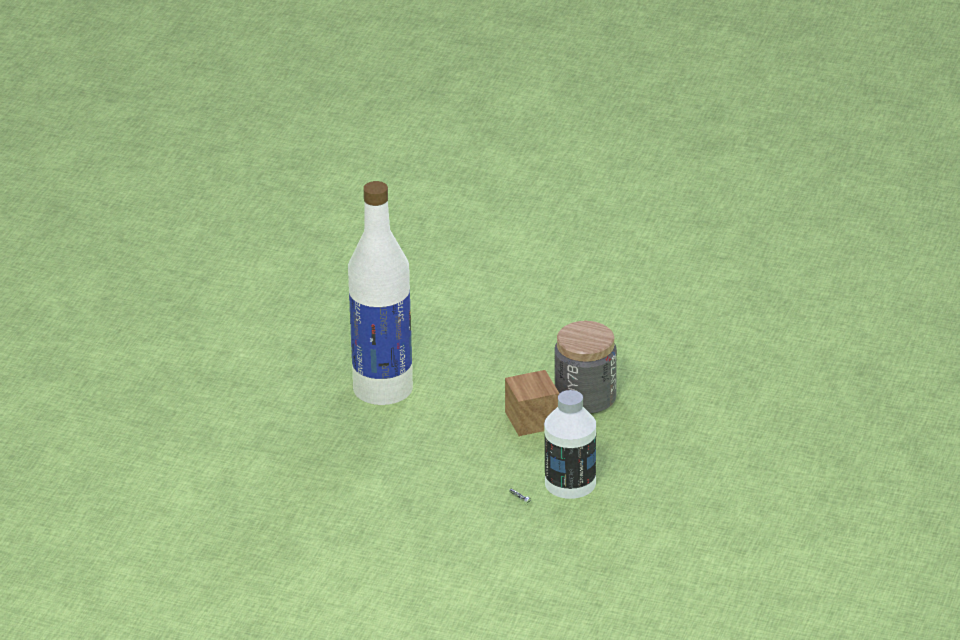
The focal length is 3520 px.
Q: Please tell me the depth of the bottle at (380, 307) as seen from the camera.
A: 4.36m.
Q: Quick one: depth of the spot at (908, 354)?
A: 4.52m.
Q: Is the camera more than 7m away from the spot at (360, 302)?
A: Nope.
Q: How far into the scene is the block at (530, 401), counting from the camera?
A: 4.36m.
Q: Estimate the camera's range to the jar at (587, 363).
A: 4.38m.
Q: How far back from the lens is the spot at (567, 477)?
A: 4.26m.
